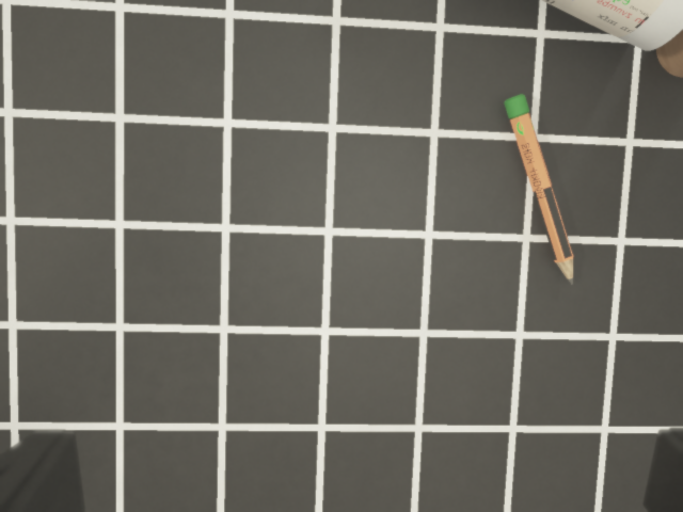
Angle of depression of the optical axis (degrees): 83
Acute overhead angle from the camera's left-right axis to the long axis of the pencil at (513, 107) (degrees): 70
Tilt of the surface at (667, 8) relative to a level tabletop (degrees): 45
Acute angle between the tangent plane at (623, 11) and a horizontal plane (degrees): 65
